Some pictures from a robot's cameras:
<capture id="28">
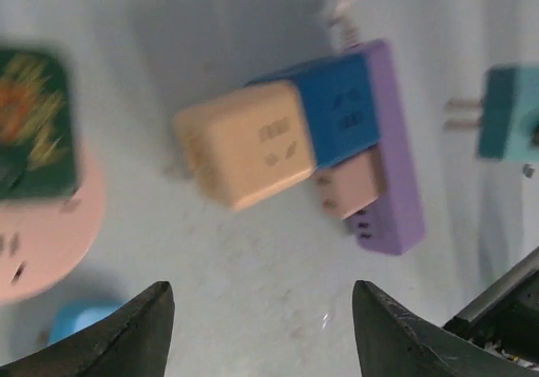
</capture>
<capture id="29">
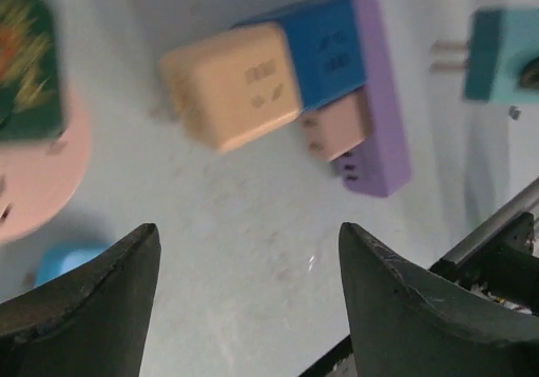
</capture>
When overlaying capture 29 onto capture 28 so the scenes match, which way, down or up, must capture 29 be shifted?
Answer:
down
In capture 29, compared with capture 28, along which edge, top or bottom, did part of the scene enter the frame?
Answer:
bottom
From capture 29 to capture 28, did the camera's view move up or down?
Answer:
up
